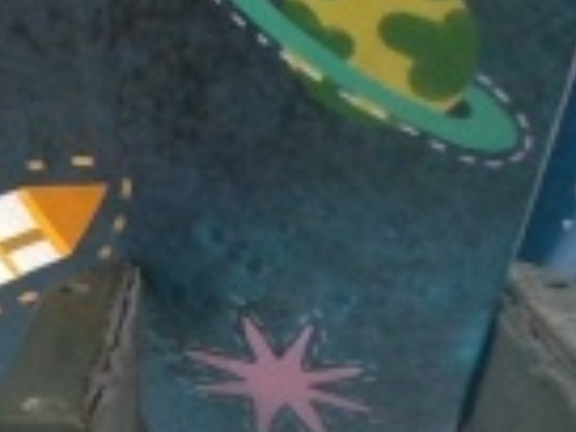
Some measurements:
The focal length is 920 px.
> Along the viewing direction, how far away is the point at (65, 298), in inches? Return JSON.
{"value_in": 3.5}
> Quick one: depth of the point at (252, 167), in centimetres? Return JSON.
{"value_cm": 8.6}
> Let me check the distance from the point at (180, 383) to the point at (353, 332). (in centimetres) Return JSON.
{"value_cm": 2.8}
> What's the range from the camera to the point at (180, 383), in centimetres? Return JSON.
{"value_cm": 11.2}
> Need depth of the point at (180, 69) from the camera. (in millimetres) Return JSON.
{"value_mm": 82}
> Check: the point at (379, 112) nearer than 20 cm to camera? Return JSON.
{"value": true}
